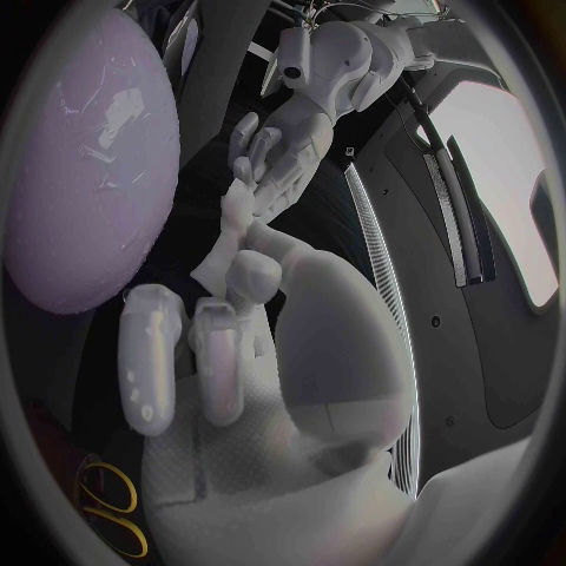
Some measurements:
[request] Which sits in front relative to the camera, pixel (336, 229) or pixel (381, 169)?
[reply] pixel (336, 229)
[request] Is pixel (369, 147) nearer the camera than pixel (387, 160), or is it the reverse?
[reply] pixel (387, 160)
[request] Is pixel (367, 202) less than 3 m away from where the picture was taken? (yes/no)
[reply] yes
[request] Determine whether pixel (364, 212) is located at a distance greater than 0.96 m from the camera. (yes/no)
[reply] yes
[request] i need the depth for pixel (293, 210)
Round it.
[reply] 1.2 m
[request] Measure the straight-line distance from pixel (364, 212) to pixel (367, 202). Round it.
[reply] 0.2 m
